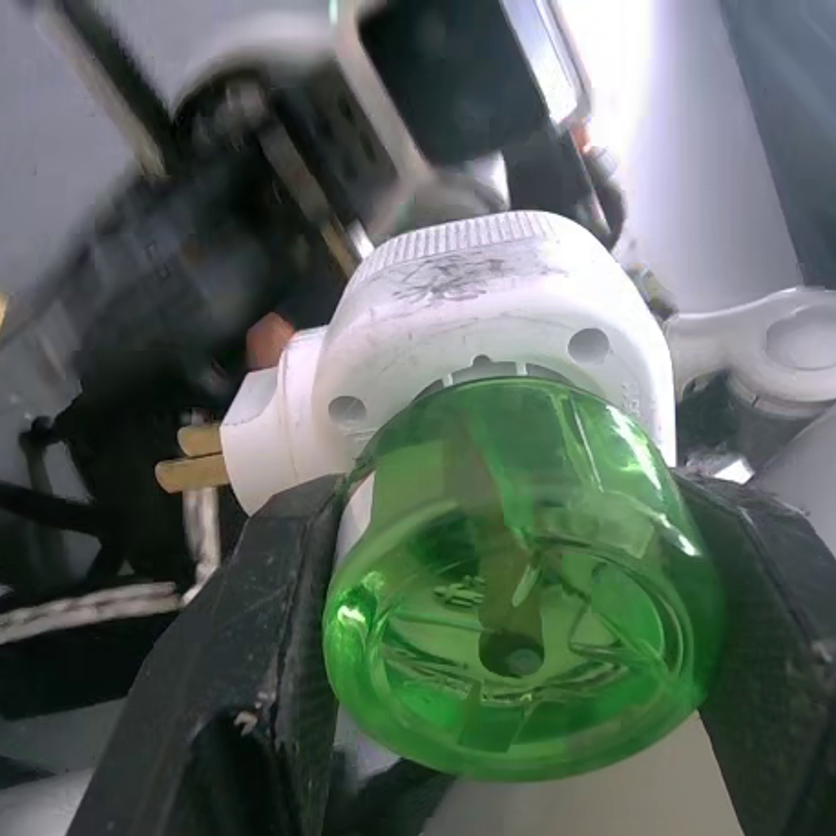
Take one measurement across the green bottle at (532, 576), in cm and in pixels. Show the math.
Real span ~ 4.5 cm
Edge pixels: (495, 779), (567, 386)
Span in pixels = sqrt((567 - 495)**2 + (779 - 386)**2) = 400 px
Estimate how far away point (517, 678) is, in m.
0.077
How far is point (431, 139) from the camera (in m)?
0.152
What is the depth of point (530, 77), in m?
0.150
